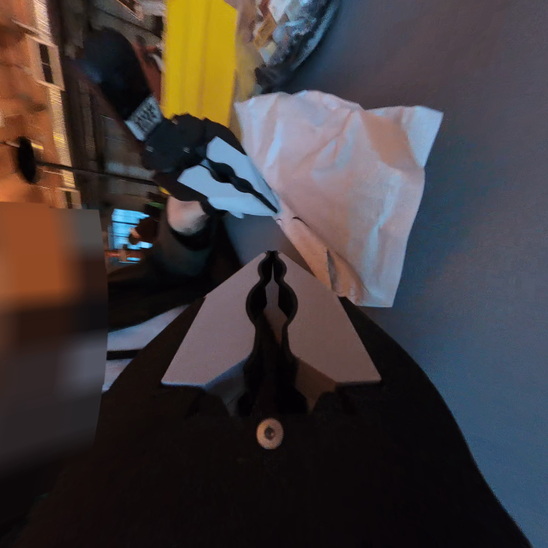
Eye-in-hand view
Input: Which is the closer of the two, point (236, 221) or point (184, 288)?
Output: Point (236, 221)
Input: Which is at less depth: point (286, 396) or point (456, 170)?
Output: Point (456, 170)
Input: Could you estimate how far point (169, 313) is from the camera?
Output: About 0.386 m
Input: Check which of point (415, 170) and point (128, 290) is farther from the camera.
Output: Point (128, 290)
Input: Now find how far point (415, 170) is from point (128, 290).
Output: About 0.456 m
